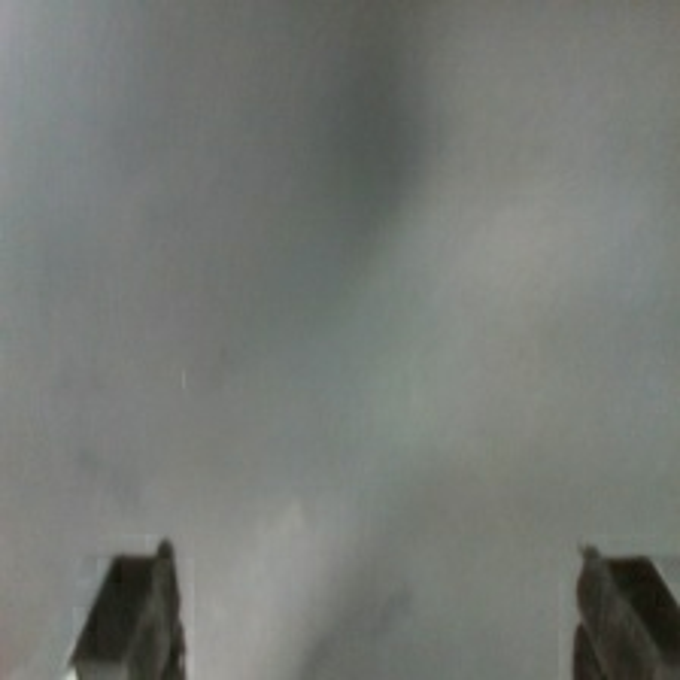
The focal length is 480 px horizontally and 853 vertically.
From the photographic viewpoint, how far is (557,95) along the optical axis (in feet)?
0.380

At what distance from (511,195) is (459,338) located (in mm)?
24

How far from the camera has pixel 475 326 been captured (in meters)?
0.128

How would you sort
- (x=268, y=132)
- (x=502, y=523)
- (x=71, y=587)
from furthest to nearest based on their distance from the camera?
(x=502, y=523), (x=71, y=587), (x=268, y=132)

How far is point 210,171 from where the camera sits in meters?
0.106

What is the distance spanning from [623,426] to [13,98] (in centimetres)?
16.4

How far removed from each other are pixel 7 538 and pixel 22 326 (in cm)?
3.5

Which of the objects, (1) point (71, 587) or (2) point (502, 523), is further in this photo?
(2) point (502, 523)

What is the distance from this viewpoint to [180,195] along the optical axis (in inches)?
4.20

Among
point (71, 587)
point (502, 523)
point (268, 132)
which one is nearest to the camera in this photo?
point (268, 132)

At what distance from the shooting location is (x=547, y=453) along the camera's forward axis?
0.143 m

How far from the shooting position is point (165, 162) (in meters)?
0.104

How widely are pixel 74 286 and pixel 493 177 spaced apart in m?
0.099

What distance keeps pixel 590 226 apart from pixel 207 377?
0.331ft

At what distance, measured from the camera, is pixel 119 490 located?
12.2 centimetres

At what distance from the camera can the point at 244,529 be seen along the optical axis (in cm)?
13.2

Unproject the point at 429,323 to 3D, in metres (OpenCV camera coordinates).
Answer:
(0.022, -0.002, 0.125)

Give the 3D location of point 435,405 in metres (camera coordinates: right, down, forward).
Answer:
(0.025, 0.011, 0.132)

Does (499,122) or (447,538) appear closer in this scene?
(499,122)

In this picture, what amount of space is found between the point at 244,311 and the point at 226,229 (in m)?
0.012

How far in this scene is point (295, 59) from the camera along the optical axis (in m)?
0.104

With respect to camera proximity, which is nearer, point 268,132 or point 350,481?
point 268,132

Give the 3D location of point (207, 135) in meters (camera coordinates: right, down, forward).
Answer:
(-0.030, -0.024, 0.104)
